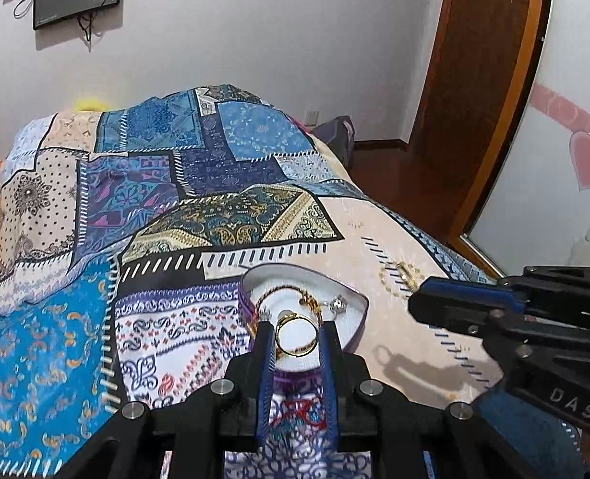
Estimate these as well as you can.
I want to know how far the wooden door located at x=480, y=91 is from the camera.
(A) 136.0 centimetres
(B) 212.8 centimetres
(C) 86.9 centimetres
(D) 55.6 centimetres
A
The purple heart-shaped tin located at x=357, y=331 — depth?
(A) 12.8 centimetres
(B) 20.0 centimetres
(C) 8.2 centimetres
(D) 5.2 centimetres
B
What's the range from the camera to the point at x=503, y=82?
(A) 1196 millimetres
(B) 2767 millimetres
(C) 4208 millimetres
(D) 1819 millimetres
A
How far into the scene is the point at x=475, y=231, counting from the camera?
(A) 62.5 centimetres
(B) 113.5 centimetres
B
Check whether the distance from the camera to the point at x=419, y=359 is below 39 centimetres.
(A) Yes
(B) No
A
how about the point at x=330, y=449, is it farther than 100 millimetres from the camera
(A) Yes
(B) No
A
